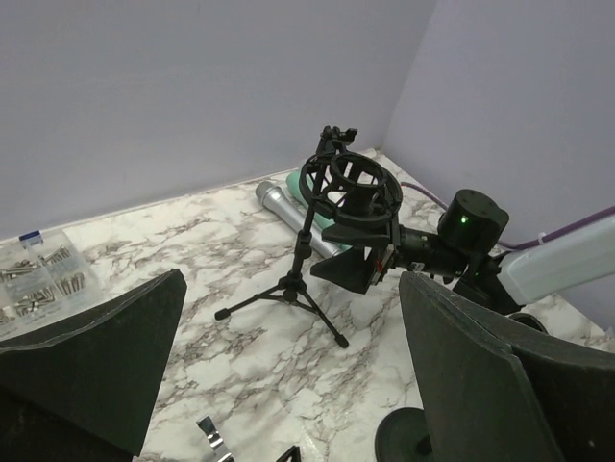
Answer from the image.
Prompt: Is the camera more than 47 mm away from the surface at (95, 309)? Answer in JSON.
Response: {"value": true}

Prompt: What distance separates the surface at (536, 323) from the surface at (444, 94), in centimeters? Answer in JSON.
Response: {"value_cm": 66.1}

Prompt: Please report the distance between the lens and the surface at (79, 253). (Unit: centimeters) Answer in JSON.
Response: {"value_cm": 56.4}

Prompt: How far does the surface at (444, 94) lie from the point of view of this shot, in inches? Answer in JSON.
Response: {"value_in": 33.9}

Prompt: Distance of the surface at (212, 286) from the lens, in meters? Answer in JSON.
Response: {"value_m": 0.597}

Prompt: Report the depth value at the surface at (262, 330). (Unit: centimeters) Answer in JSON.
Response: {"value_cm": 55.9}

